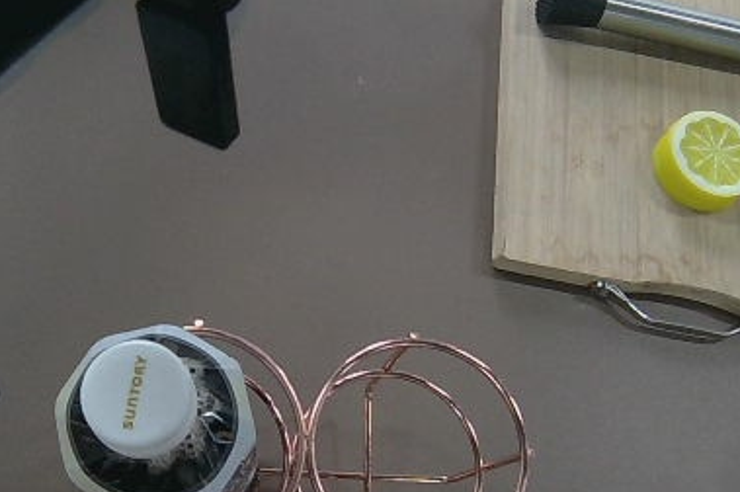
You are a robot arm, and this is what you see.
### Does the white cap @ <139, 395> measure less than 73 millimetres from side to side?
Yes

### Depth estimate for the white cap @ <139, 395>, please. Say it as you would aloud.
Two hundred seventy-five millimetres

